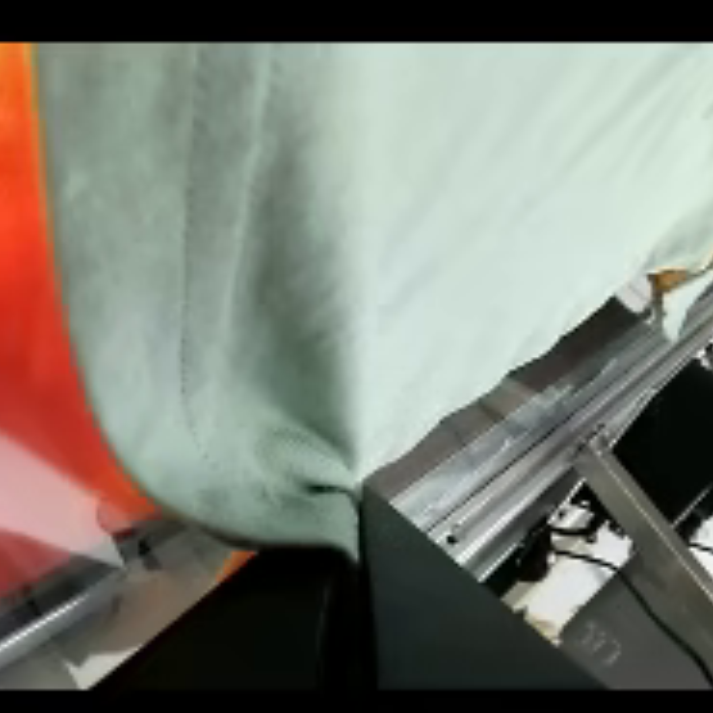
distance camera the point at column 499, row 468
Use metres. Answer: 0.498m.
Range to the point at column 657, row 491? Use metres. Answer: 0.686m.
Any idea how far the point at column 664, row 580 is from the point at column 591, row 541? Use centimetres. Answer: 24.4cm.
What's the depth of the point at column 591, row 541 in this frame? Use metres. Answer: 0.747m.
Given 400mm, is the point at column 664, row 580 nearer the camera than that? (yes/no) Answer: No.
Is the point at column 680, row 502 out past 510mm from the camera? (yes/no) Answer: Yes.
